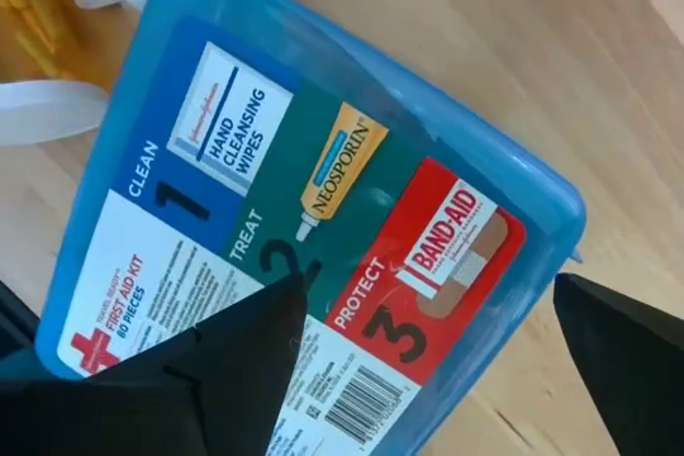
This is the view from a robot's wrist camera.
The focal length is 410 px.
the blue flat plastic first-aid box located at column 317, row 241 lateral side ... left
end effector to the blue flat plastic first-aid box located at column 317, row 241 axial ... 13 millimeters
